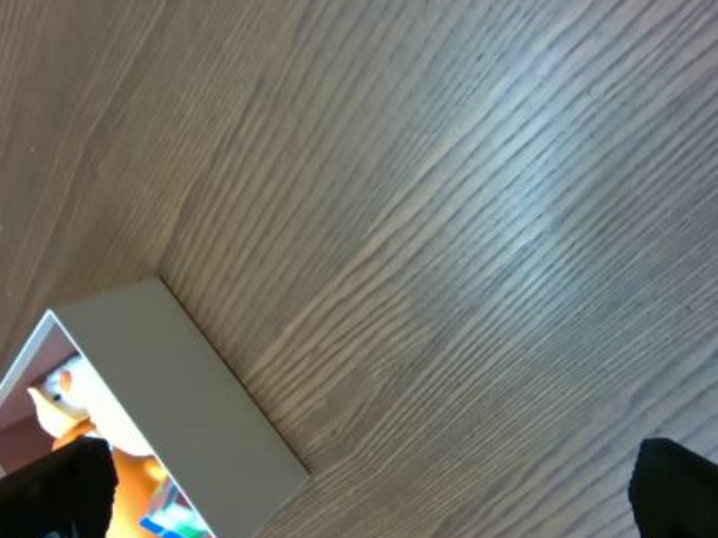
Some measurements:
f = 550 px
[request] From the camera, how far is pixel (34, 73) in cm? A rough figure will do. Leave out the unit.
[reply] 44
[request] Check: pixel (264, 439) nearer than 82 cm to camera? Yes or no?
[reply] Yes.
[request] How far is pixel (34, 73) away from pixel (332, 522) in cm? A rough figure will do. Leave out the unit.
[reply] 42
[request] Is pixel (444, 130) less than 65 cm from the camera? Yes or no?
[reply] Yes.
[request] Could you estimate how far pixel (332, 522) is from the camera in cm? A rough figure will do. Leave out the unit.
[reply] 40
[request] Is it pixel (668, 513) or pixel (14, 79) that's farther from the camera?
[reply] pixel (14, 79)
